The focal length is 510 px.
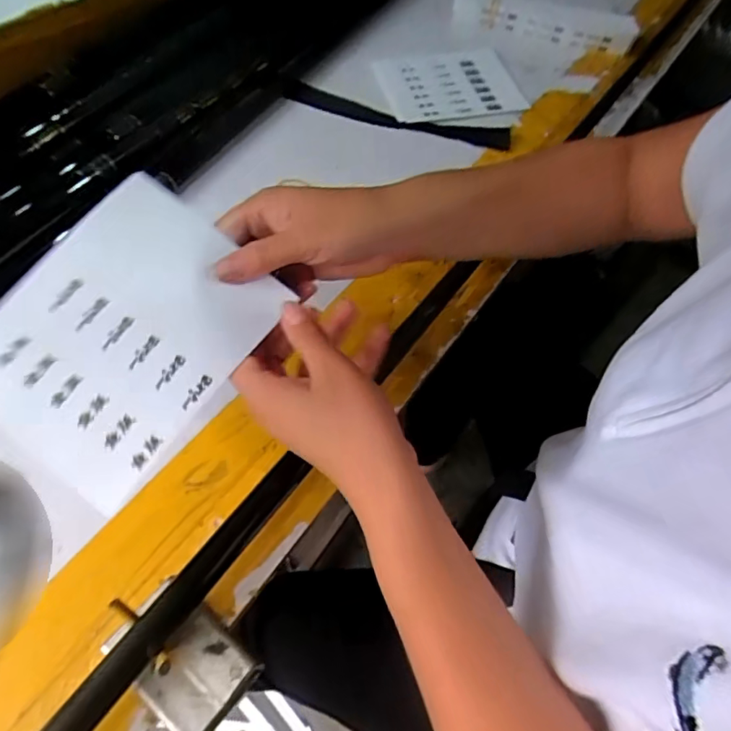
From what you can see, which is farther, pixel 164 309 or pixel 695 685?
pixel 164 309

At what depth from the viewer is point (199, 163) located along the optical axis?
54.4 cm

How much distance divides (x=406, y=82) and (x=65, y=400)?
542 mm

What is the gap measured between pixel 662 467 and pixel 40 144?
57.2 cm

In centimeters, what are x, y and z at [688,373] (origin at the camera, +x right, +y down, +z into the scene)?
(15.6, 0.4, 24.7)

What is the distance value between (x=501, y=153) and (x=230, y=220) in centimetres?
37.1

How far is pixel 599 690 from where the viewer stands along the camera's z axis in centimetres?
22.8

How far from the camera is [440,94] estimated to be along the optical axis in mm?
619

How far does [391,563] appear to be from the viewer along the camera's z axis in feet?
0.85

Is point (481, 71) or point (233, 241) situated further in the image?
point (481, 71)

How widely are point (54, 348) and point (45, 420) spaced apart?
0.132 ft

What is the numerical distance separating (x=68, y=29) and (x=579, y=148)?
0.53 meters

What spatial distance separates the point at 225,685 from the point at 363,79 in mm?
622

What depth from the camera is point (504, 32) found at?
2.225 ft

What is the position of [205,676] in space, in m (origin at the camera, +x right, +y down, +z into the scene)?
(-0.098, 0.190, 0.314)

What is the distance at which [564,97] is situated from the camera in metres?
0.64

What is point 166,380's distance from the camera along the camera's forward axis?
287 mm

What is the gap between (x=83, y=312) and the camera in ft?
0.96

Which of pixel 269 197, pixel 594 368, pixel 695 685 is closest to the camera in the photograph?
pixel 695 685

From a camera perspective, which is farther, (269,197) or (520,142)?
(520,142)

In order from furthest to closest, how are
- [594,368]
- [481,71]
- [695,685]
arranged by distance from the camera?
[594,368] → [481,71] → [695,685]

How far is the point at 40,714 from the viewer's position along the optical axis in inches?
11.99

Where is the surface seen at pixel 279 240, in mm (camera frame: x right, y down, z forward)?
(-52, -75, 310)
